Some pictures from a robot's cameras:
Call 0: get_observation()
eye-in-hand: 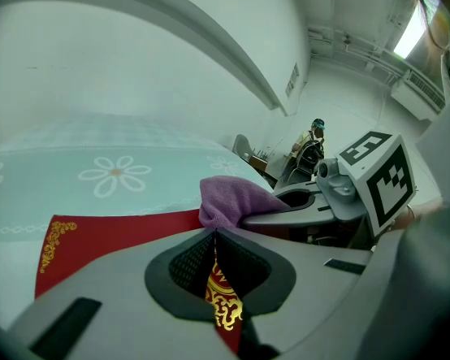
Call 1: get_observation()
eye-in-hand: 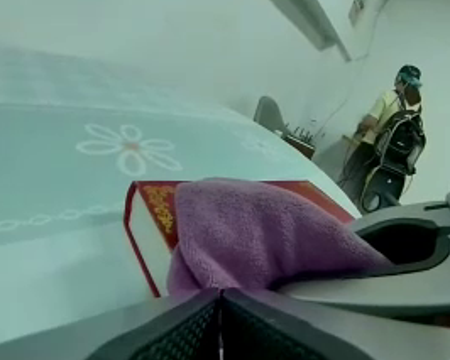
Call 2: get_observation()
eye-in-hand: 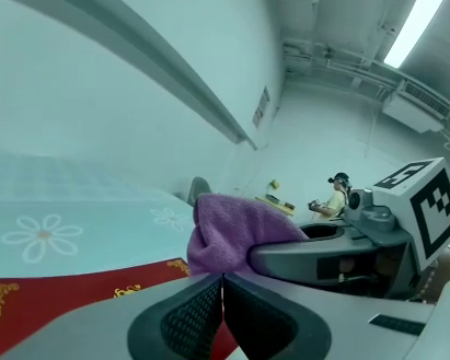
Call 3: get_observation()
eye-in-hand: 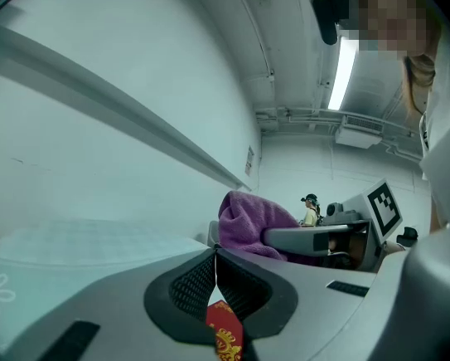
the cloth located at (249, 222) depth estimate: 14.2 cm.
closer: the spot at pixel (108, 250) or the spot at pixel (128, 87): The spot at pixel (108, 250).
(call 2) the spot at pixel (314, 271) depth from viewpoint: 10.6 cm.
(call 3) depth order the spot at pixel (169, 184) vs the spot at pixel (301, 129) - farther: The spot at pixel (301, 129).
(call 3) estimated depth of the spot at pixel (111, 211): 57.5 cm.
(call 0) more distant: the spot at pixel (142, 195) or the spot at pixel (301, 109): The spot at pixel (301, 109).
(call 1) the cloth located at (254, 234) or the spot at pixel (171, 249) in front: The cloth located at (254, 234).
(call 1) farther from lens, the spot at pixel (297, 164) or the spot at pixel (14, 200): The spot at pixel (297, 164).
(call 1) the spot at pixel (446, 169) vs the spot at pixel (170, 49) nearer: The spot at pixel (170, 49).
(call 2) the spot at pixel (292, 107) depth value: 272.1 cm.
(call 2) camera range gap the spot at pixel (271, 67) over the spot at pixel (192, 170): 41.7 cm.
